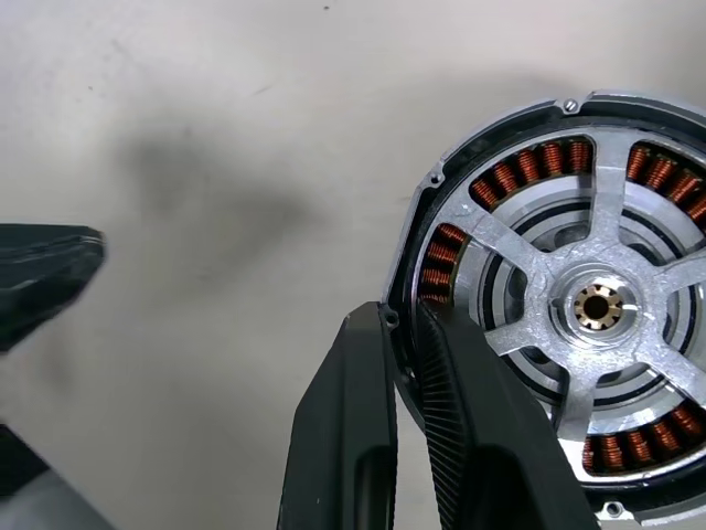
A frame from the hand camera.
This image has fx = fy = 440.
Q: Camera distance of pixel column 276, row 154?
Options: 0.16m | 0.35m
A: 0.16m
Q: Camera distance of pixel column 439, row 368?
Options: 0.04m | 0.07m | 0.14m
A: 0.07m
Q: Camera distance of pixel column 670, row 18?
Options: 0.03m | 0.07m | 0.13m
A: 0.13m
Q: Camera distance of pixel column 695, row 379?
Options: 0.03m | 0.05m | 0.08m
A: 0.08m
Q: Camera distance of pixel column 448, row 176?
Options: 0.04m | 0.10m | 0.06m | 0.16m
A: 0.10m
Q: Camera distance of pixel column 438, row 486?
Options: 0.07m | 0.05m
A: 0.07m
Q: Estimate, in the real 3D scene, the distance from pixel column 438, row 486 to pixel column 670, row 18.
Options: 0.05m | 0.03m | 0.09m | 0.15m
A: 0.15m
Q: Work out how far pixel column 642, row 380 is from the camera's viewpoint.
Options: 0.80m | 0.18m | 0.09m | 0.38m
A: 0.09m
